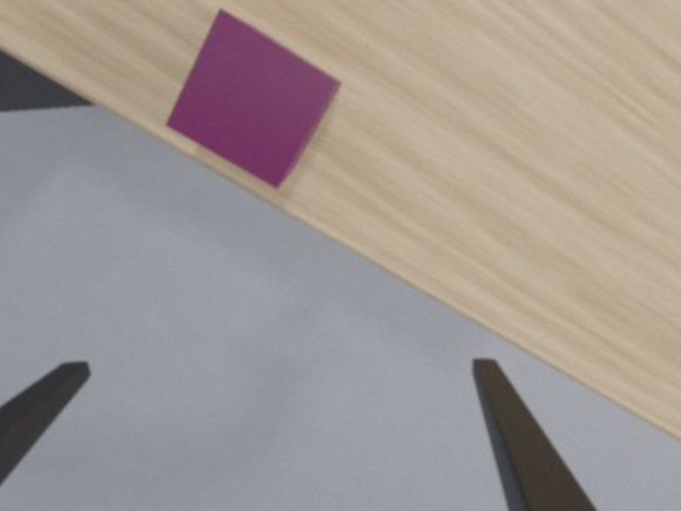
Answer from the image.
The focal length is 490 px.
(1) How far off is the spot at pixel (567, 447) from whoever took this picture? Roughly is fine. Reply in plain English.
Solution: Roughly 103cm.
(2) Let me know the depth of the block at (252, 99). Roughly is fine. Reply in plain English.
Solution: Looks like 12cm.
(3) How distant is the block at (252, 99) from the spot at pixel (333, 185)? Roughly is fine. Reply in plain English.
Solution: Roughly 4cm.
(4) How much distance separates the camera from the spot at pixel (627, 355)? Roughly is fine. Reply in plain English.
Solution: Looks like 17cm.
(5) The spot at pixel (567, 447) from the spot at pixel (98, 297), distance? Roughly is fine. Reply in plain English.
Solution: It comes to 100cm.
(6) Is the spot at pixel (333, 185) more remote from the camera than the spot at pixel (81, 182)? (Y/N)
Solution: N
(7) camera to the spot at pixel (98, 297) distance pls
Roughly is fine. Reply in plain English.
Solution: 96cm from the camera.
